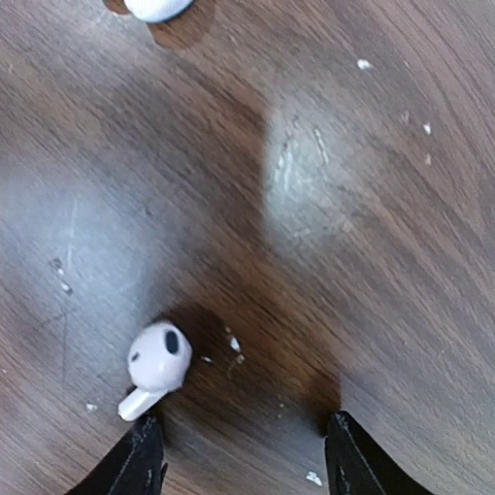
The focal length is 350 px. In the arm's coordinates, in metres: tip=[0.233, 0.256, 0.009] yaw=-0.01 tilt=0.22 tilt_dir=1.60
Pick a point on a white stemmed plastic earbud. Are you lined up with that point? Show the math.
White stemmed plastic earbud: at (159, 355)
Spot straight below the gripper: (244, 432)
Gap right in the image ≈ -0.018 m
Gap up in the image ≈ 0.034 m
Image right, in the arm's axes = (cos(yaw), sin(yaw)) = (cos(-0.01), sin(-0.01)) = (1.000, -0.010)
Image up, in the arm's axes = (-sin(yaw), cos(yaw)) = (0.010, 1.000)
Move = gap right × image right + gap up × image up = -0.018 × (1.000, -0.010) + 0.034 × (0.010, 1.000) = (-0.018, 0.034) m
Goal = tip + move = (0.233, 0.256) + (-0.018, 0.034) = (0.215, 0.290) m
Distance to move = √((-0.018)² + 0.034²) = 0.038 m
Lined up (within 0.02 m)? 0.038 ≥ 0.02, so no
